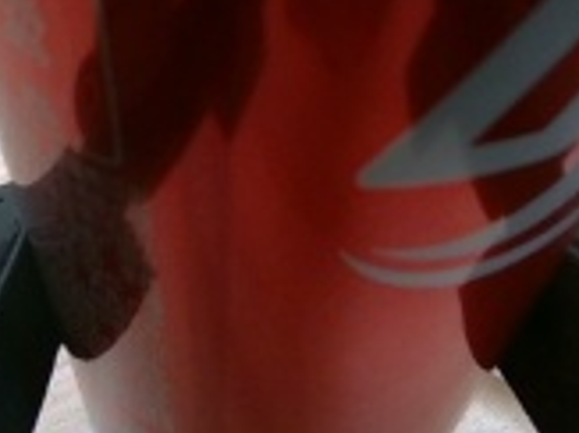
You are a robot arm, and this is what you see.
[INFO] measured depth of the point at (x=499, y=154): 5.3 cm.
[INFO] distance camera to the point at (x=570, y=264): 8.4 cm.
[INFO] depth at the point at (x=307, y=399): 7.1 cm.
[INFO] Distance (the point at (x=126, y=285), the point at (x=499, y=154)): 3.2 cm.
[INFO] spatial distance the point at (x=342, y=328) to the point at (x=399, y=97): 2.4 cm.
